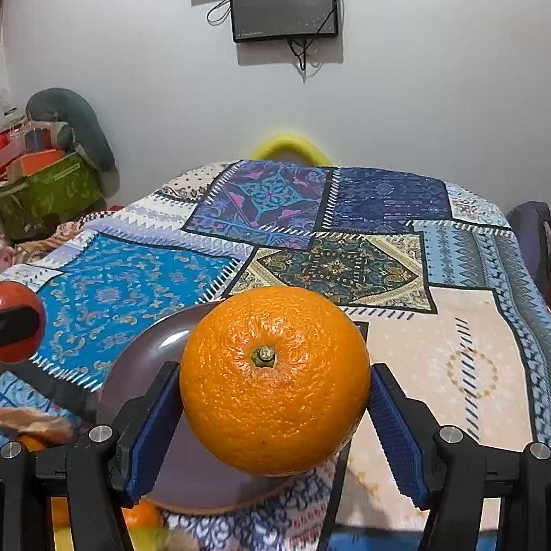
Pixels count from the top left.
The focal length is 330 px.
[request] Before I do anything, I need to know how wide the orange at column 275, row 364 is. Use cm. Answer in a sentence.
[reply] The breadth of the orange at column 275, row 364 is about 6.0 cm.
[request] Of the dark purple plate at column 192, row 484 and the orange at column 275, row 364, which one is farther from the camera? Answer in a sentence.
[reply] Comparing how far the orange at column 275, row 364 and the dark purple plate at column 192, row 484 are from the camera, the farther is the dark purple plate.
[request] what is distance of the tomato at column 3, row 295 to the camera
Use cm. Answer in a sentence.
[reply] The tomato at column 3, row 295 sits 13.8 cm from the camera.
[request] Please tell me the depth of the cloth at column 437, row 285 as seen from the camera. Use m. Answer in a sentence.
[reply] The cloth at column 437, row 285 sits 0.382 m from the camera.
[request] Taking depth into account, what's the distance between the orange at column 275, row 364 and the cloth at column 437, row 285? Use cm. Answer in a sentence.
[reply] The 3D distance between the orange at column 275, row 364 and the cloth at column 437, row 285 comes to 35.9 cm.
